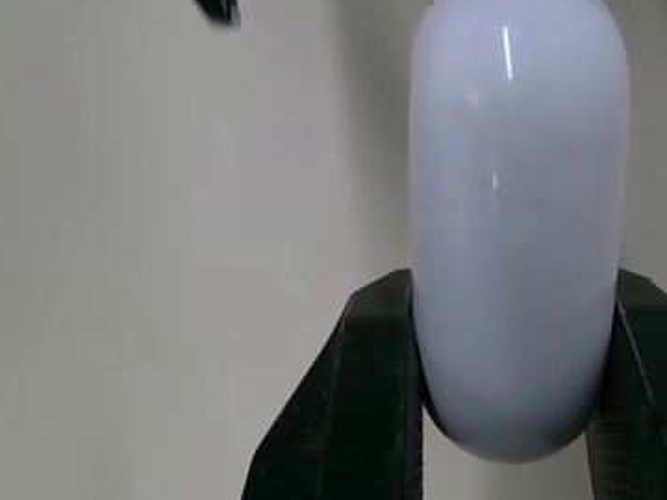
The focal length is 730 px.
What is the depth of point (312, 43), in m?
0.19
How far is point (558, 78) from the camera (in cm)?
6.6
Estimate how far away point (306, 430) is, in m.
0.07
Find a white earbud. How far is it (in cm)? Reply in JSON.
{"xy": [521, 87], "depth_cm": 6.6}
